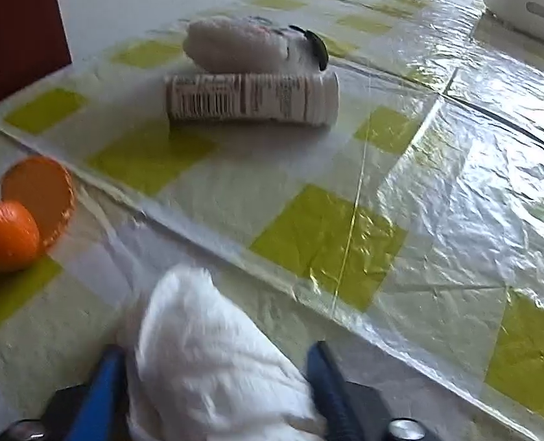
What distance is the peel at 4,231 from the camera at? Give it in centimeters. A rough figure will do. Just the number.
12
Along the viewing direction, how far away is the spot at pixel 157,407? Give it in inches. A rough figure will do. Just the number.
3
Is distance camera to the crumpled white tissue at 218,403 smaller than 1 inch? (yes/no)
No.
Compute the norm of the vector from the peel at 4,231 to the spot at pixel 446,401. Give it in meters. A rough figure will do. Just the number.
0.16
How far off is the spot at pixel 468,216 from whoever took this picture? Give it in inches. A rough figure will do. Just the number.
7
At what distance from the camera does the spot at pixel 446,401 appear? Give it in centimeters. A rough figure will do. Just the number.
11
